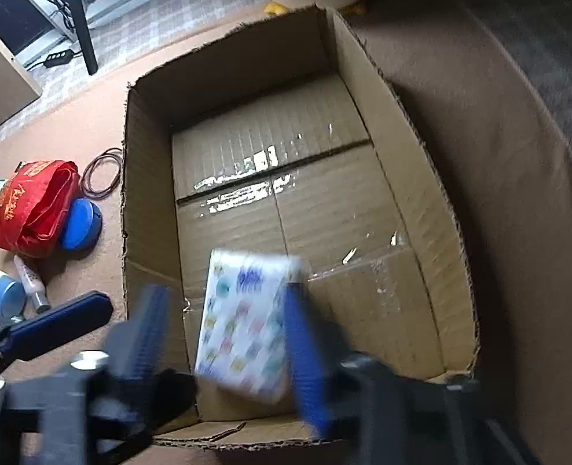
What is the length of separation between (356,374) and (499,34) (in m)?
0.329

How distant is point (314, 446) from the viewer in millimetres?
191

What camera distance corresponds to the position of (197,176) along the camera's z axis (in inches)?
10.65

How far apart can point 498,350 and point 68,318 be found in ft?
0.777

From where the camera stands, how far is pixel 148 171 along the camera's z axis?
0.793 ft

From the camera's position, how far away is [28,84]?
1.262ft

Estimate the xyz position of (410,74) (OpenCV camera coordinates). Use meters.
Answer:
(0.106, -0.124, 0.258)

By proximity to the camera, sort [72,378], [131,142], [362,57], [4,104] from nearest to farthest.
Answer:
[72,378]
[362,57]
[131,142]
[4,104]

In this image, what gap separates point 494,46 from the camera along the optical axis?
246mm

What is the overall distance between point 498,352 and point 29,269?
385 mm

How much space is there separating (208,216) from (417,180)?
14.9 cm

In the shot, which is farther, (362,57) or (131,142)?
(131,142)

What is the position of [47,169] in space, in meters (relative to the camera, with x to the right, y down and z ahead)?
(-0.226, -0.057, 0.283)

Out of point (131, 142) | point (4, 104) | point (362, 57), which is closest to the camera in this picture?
point (362, 57)

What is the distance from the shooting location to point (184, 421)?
7.50 inches

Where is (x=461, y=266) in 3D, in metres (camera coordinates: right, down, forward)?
(0.082, 0.017, 0.152)

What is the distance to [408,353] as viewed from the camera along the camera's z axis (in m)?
0.193

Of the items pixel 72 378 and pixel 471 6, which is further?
pixel 471 6

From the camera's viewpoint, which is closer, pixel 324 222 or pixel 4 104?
pixel 324 222

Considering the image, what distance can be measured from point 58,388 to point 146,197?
0.185m

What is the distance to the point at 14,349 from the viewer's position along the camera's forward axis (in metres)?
0.120

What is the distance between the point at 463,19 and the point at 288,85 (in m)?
0.187

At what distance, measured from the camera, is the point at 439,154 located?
23.2 cm
